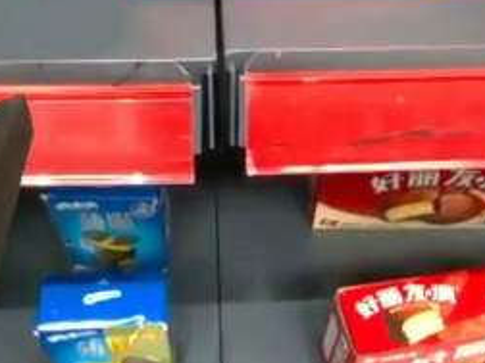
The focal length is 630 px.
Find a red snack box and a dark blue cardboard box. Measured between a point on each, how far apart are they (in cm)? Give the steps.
Red snack box: at (430, 333), depth ≈ 47.0 cm
Dark blue cardboard box: at (104, 327), depth ≈ 45.9 cm
Difference across the image ≈ 24.1 cm
Depth difference = 47.0 - 45.9 = 1.1 cm
Total distance = √(difference across the image² + depth difference²) = √(24.1² + 1.1²) = 24.1 cm
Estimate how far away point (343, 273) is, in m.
0.603
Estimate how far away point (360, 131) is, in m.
0.242
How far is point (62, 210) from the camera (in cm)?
51.4
